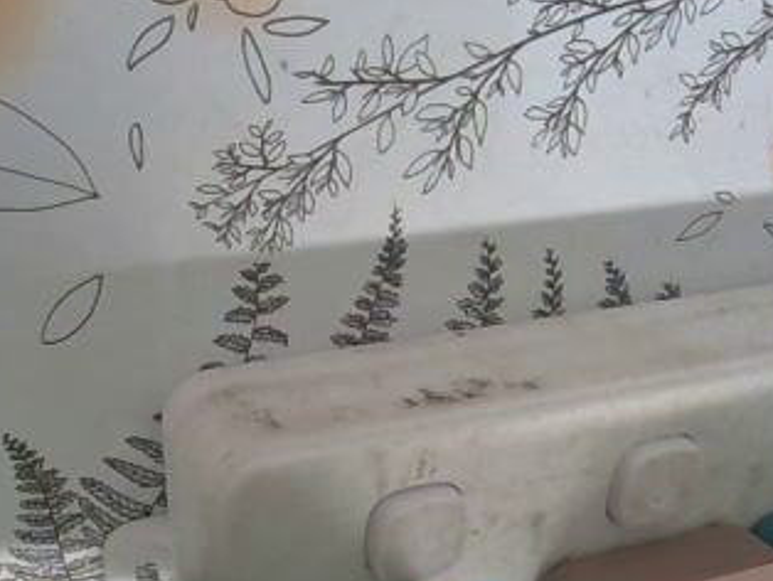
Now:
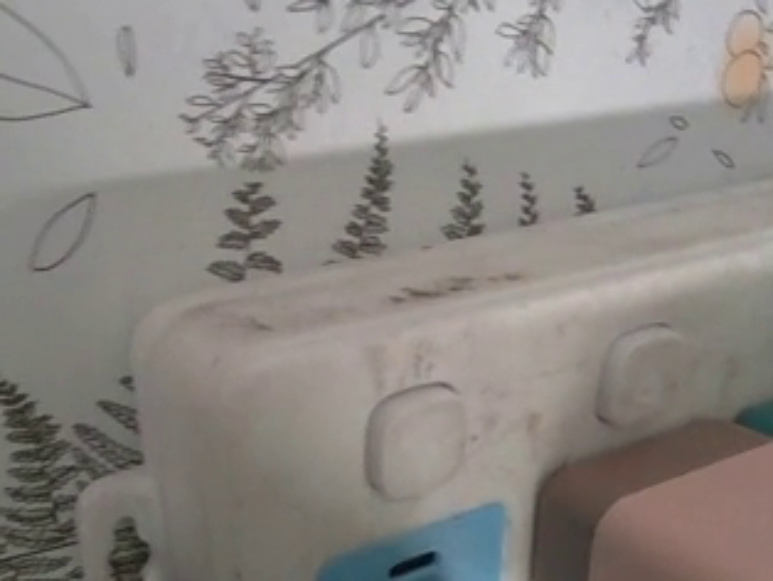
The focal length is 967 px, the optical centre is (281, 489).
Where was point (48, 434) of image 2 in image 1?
[55, 485]
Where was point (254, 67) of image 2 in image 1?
[265, 156]
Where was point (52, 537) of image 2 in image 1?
[59, 574]
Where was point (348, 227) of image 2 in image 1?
[358, 302]
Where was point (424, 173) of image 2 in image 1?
[441, 250]
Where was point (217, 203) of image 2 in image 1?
[225, 281]
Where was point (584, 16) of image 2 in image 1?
[622, 96]
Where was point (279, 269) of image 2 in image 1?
[285, 342]
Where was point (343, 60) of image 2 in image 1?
[357, 147]
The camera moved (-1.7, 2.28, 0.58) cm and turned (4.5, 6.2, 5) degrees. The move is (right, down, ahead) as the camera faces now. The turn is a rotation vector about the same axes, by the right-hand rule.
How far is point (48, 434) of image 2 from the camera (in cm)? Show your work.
Same point in image 1: (55, 485)
Lens distortion: small
Corrected for the turn = (55, 485) rotated by (-4.5, -6.2, -5) degrees = (-56, 587)
Shift in y = 587 − 434 = 153 px
Pixels from centre = 587 − 489 = 98 px
Depth = (focal length × move down − pixels from centre × move ahead) / shift = (967 × 2.28 − 98 × 0.58) / 153 = (2204.76 − 56.84) / 153 = 2147.92 / 153 = 14.0 cm
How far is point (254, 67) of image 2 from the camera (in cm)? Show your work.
Same point in image 1: (265, 156)
Lens distortion: small
Corrected for the turn = (265, 156) rotated by (-4.5, -6.2, -5) degrees = (136, 243)
Shift in y = 243 − 67 = 176 px
Pixels from centre = 243 − 489 = -246 px
Depth = (focal length × move down − pixels from centre × move ahead) / shift = (967 × 2.28 − (-246) × 0.58) / 176 = (2204.76 − (-142.68)) / 176 = 2347.44 / 176 = 13.3 cm
